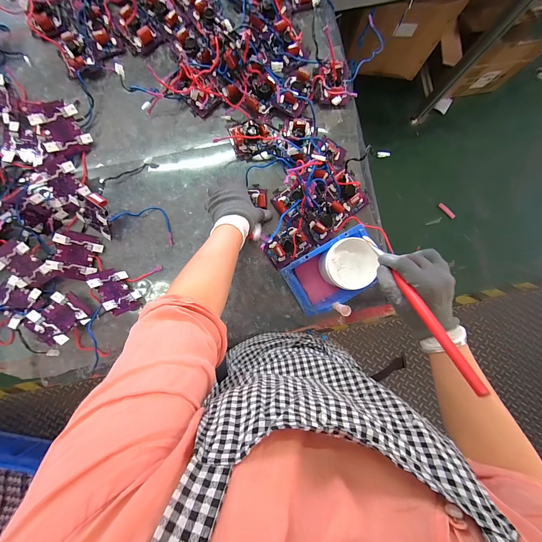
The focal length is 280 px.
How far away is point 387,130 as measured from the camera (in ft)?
4.750

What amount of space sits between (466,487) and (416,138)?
1520 millimetres

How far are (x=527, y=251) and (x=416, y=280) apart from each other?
1.502 m

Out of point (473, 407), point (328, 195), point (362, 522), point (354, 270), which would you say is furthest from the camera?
point (328, 195)

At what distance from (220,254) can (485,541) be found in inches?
14.44

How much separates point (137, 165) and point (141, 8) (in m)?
0.318

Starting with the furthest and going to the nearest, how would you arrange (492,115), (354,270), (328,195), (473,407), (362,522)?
(492,115)
(328,195)
(354,270)
(473,407)
(362,522)

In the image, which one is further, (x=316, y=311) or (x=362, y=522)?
(x=316, y=311)

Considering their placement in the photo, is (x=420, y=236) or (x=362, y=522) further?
(x=420, y=236)

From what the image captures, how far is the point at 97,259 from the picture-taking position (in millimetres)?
600

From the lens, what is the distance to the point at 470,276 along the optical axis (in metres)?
1.391

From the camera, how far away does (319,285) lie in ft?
1.978

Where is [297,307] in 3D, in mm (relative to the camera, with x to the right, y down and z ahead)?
(57, 79, 604)

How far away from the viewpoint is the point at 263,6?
0.585m

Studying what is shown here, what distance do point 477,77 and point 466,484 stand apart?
163.5 centimetres

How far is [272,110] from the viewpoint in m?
0.612

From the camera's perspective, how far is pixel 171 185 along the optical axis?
602 millimetres

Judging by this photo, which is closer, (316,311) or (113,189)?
(316,311)

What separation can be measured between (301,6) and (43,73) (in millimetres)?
586

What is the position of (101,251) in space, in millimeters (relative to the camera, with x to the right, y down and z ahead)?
(-366, -42, 597)

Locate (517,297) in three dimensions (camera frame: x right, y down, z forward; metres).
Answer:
(1.258, 0.133, 1.406)

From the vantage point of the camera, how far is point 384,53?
1.096 m

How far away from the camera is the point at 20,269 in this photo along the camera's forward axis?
1.837ft
